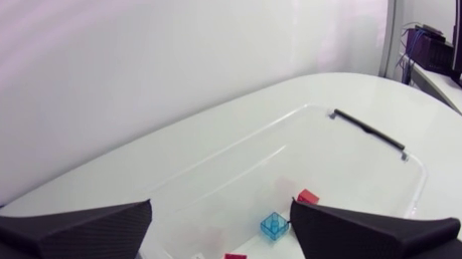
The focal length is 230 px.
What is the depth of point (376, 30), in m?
0.977
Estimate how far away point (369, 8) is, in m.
0.846
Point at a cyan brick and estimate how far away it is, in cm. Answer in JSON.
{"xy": [274, 225], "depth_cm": 33.3}
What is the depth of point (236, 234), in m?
0.305
